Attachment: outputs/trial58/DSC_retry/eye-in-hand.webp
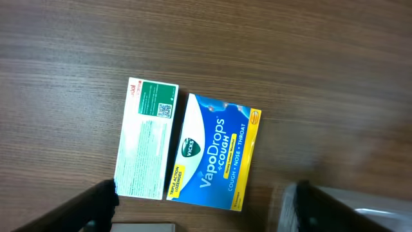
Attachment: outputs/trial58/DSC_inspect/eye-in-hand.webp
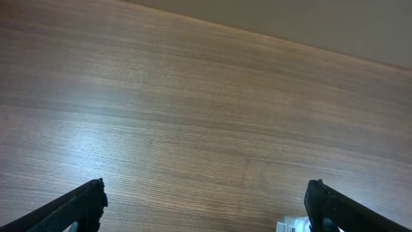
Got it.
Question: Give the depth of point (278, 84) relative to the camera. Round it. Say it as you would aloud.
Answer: forty-three centimetres

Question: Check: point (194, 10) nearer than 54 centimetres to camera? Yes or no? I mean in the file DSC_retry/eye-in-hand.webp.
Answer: yes

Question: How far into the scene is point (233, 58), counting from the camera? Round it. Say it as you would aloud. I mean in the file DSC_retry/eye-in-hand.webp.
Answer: twenty-five centimetres

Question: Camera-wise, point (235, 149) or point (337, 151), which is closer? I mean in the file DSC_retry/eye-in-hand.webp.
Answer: point (235, 149)

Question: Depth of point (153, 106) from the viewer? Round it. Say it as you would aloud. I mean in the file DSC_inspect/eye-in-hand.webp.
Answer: thirty-seven centimetres

